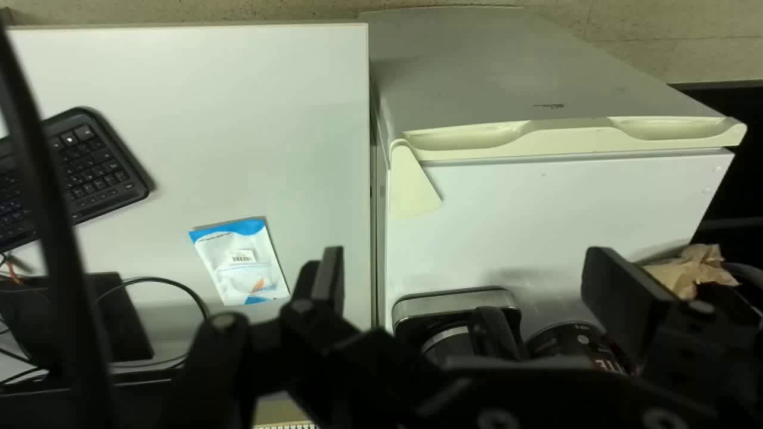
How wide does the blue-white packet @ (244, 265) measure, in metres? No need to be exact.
It's about 0.14 metres across.

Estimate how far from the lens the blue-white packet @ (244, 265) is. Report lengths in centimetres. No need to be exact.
It's roughly 86 centimetres from the lens.

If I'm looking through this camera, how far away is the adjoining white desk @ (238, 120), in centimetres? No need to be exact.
Looks like 69 centimetres.

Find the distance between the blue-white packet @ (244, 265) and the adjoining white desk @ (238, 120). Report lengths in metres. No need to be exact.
I'd say 0.30 metres.

